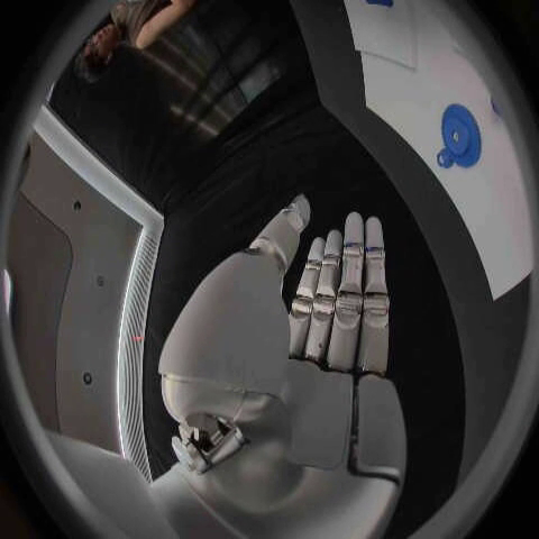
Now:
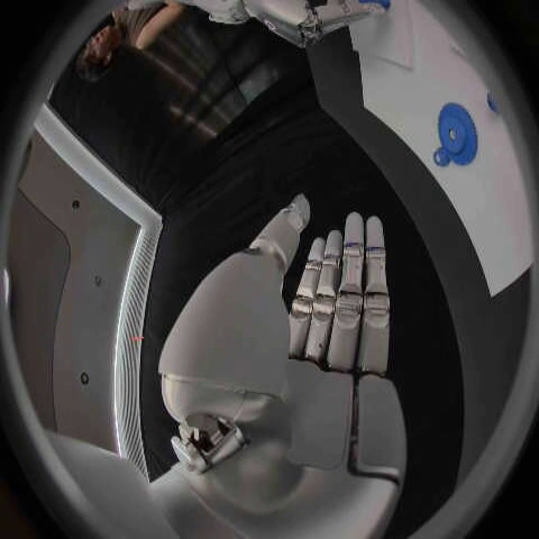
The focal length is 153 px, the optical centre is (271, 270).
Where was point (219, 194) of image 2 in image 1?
[220, 194]
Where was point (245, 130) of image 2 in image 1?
[246, 130]
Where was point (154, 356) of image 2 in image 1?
[155, 356]
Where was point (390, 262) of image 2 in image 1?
[389, 262]
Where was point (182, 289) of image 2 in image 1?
[183, 288]
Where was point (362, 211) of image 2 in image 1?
[362, 211]
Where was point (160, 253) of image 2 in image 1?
[161, 252]
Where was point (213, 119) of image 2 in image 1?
[214, 118]
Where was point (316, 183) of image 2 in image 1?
[317, 182]
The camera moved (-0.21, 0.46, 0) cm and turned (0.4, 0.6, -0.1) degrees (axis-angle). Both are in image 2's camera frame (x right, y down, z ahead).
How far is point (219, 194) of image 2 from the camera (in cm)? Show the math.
In image 1: (220, 194)
Lens distortion: too large to triangulate
Depth by eye ≈ 108.5 cm
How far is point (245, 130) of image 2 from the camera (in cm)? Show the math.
In image 1: (246, 130)
Lens distortion: too large to triangulate
Depth by eye ≈ 107.1 cm
